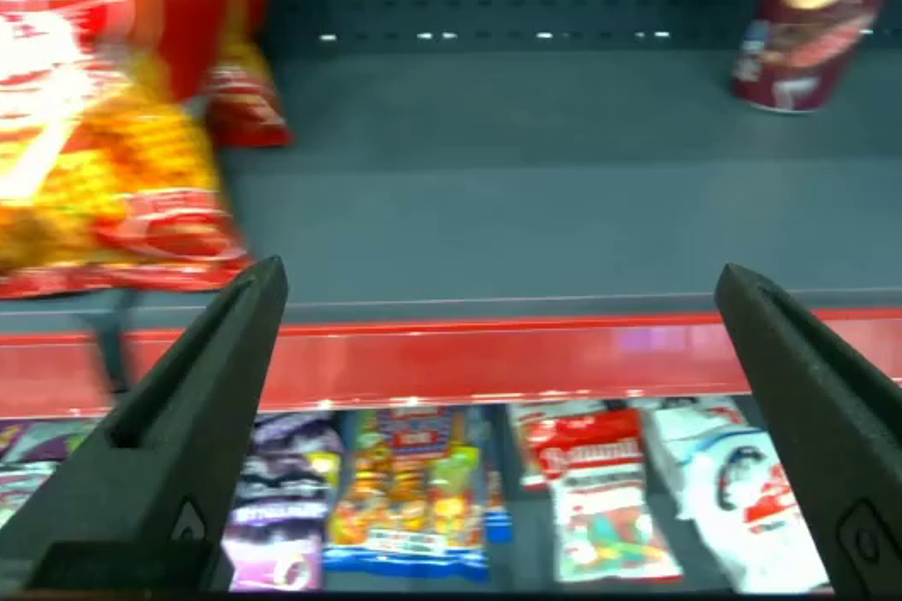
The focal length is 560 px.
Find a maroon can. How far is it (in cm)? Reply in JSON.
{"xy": [810, 24], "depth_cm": 30.3}
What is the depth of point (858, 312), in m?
0.226
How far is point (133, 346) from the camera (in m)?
0.216
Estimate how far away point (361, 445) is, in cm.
52.6
